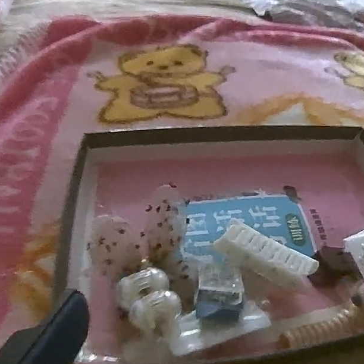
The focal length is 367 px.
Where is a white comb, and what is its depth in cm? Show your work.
Position in the image: (265, 252)
Edges: (222, 234), (306, 279)
Size in the image = sqrt((306 - 222)^2 + (279 - 234)^2) = 95 px
Real size ≈ 6.8 cm
Distance = focal length * real size / size in the image = 367 * 6.8 / 95 = 26.3 cm
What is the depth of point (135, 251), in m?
0.250
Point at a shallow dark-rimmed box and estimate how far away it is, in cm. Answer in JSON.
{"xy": [229, 134], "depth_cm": 37.2}
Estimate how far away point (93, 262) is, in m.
0.279
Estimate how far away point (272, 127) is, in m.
0.378
